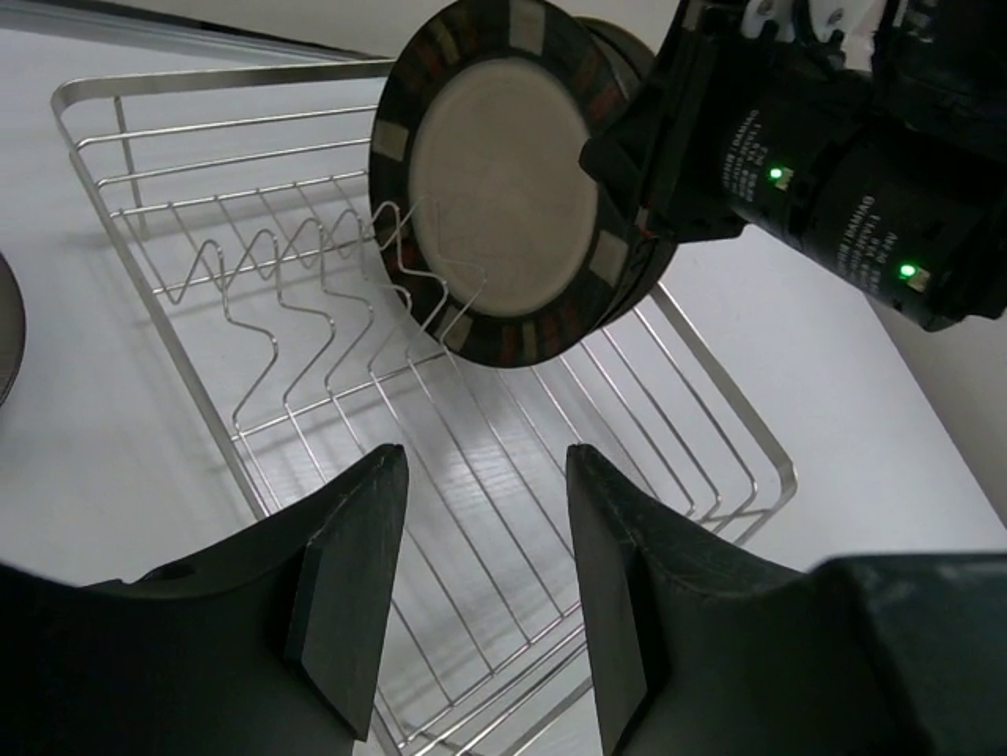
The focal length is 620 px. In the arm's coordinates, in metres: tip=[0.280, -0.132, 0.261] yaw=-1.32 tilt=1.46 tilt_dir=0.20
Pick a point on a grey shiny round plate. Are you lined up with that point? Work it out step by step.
Grey shiny round plate: at (11, 306)
Where the gripper would land if lowered vertically: (323, 632)
Offset right in the image ~ -0.195 m
Offset up in the image ~ 0.148 m
Image right, in the arm's axes = (cos(yaw), sin(yaw)) = (cos(-1.32), sin(-1.32)) = (0.248, -0.969)
Image up, in the arm's axes = (-sin(yaw), cos(yaw)) = (0.969, 0.248)
Move = offset right * image right + offset up * image up = -0.195 * (0.248, -0.969) + 0.148 * (0.969, 0.248) = (0.095, 0.226) m
Target = tip + move = (0.280, -0.132) + (0.095, 0.226) = (0.375, 0.094) m
Length of the move = sqrt(0.095**2 + 0.226**2) = 0.245 m
Lined up (within 0.02 m)? 0.245 >= 0.02, so no
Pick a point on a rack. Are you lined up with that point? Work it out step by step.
Rack: at (225, 189)
Where the gripper would land if lowered vertically: (323, 632)
Offset right in the image ~ -0.120 m
Offset up in the image ~ 0.303 m
Image right, in the arm's axes = (cos(yaw), sin(yaw)) = (cos(-1.32), sin(-1.32)) = (0.248, -0.969)
Image up, in the arm's axes = (-sin(yaw), cos(yaw)) = (0.969, 0.248)
Move = offset right * image right + offset up * image up = -0.120 * (0.248, -0.969) + 0.303 * (0.969, 0.248) = (0.264, 0.191) m
Target = tip + move = (0.280, -0.132) + (0.264, 0.191) = (0.544, 0.059) m
Length of the move = sqrt(0.264**2 + 0.191**2) = 0.326 m
Lined up (within 0.02 m)? 0.326 >= 0.02, so no
